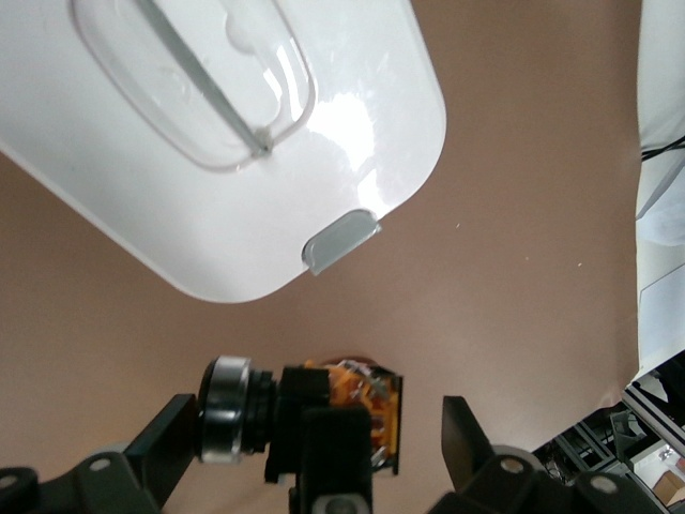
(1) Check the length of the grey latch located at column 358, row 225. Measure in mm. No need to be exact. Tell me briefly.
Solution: I'd guess 62 mm.
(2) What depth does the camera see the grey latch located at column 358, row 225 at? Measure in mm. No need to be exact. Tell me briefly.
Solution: The depth is 313 mm.
